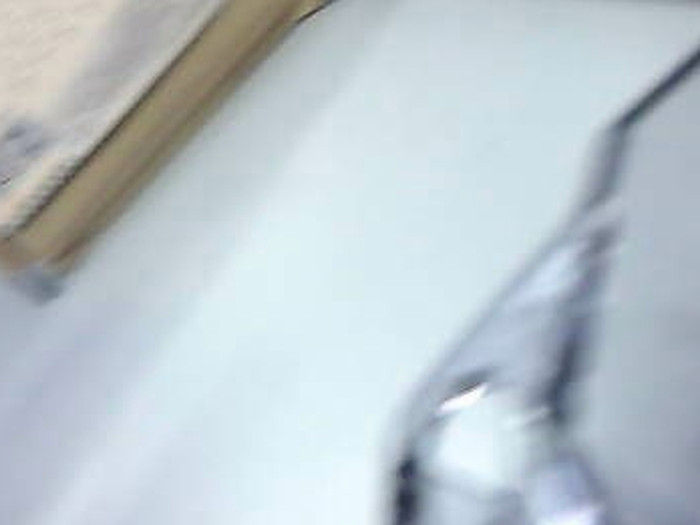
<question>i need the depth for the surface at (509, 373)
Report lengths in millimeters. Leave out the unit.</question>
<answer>221</answer>
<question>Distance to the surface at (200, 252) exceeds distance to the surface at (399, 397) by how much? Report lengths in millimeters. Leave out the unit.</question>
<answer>111</answer>
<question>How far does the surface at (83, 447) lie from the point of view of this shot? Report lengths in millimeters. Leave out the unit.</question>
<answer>346</answer>
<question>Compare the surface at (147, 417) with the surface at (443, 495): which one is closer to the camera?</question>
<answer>surface at (443, 495)</answer>
